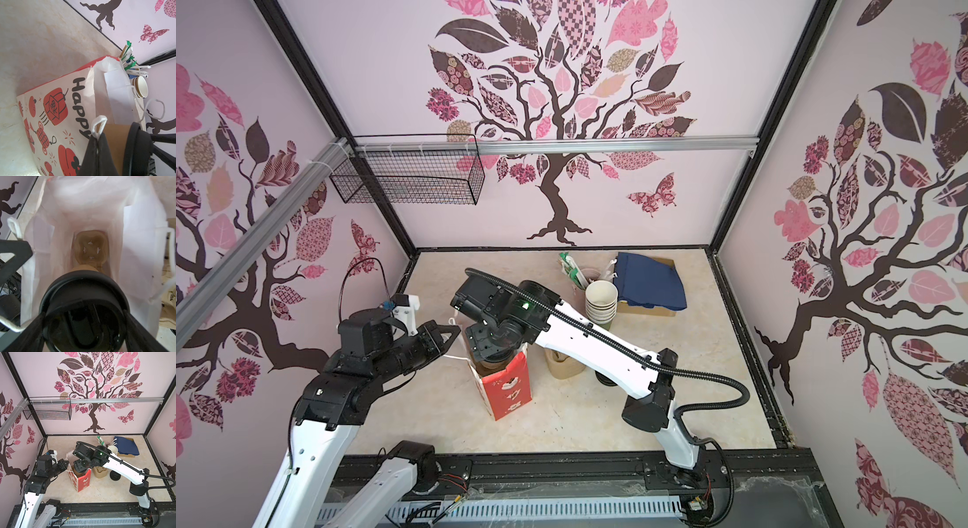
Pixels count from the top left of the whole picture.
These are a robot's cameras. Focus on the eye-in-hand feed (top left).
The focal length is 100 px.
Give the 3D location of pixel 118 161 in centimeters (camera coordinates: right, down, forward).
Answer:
(3.6, 7.9, 11.3)

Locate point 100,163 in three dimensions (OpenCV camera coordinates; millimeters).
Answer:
(8, 44, 63)

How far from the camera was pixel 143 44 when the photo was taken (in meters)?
0.734

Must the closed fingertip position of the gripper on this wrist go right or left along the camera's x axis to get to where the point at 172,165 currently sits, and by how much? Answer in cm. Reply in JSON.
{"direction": "right", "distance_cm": 12.4}

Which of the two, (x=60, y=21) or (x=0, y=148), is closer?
(x=0, y=148)

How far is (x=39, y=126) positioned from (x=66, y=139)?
3.16 inches

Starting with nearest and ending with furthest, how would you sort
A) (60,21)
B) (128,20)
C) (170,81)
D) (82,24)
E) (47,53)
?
(47,53), (60,21), (82,24), (128,20), (170,81)

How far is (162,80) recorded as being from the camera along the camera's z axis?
2.550ft

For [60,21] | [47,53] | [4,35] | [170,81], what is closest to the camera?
[4,35]

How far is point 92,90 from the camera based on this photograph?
0.114 metres

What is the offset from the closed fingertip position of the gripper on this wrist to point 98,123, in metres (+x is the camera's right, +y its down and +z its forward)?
(0.003, -0.015, 0.000)

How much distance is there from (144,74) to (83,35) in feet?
1.147

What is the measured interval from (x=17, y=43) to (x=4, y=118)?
0.670ft

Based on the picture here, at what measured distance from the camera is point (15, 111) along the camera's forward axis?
28.4cm

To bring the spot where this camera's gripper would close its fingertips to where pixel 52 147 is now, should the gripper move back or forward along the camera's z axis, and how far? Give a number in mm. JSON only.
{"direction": "forward", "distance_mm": 76}

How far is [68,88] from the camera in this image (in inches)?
5.06

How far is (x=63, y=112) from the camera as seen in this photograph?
13.7 cm

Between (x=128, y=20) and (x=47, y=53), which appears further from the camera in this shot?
(x=128, y=20)

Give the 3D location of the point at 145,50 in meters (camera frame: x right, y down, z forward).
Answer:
(0.486, -0.299, 0.784)

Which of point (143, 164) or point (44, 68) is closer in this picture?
point (143, 164)

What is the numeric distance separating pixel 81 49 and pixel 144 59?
0.712 metres

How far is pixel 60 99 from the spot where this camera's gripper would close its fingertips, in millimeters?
69

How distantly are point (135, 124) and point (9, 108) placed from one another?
0.306 metres

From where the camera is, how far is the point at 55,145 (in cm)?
16.2

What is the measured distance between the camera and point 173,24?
56.1 centimetres

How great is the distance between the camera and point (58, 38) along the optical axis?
0.408 m

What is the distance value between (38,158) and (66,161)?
0.133 meters
